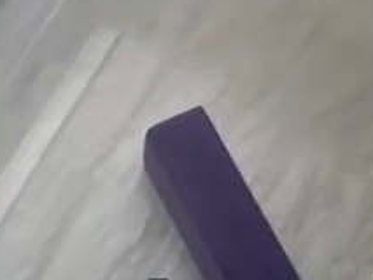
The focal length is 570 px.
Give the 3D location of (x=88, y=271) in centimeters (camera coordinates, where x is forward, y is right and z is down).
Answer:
(14.0, -2.4, 3.3)

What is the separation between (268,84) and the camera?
0.162 m

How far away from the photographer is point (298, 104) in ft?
0.529

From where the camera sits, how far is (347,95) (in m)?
0.164

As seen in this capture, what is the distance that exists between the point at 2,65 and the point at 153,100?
41mm

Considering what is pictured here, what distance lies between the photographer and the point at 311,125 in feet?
0.524

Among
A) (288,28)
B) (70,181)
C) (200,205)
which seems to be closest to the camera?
(200,205)

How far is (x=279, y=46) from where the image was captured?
0.546 feet

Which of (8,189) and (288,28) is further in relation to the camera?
(288,28)

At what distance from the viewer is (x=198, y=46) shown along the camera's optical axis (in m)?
0.164

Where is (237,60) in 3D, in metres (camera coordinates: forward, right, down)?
(0.164, 0.015, -0.022)

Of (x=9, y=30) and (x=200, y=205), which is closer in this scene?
(x=200, y=205)

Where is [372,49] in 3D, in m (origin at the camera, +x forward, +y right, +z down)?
(0.170, 0.055, -0.026)

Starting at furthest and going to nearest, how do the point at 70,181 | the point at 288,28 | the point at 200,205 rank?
the point at 288,28, the point at 70,181, the point at 200,205

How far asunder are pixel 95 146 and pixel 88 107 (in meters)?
0.011

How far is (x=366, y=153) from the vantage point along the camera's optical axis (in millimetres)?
159

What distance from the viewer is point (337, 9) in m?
0.173

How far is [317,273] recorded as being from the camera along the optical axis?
0.146 metres

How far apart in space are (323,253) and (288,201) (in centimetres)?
1.6

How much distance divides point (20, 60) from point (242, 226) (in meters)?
0.077

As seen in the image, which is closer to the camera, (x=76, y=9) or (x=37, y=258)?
(x=37, y=258)
